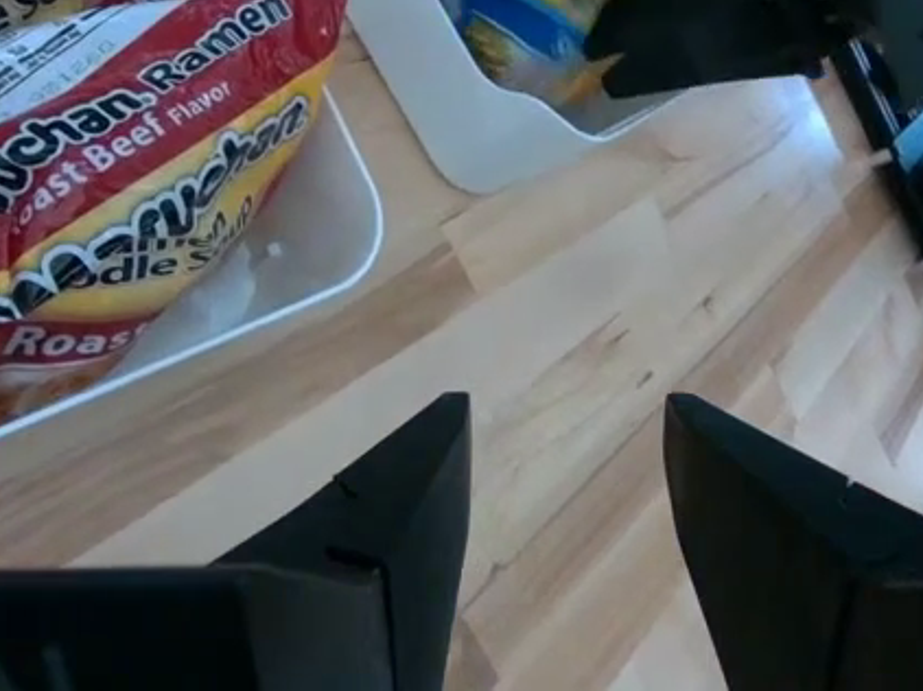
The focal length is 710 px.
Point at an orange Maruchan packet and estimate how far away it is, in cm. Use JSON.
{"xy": [42, 186], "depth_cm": 13.4}
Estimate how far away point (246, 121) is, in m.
0.16
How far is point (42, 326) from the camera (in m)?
0.14
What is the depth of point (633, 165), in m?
0.42
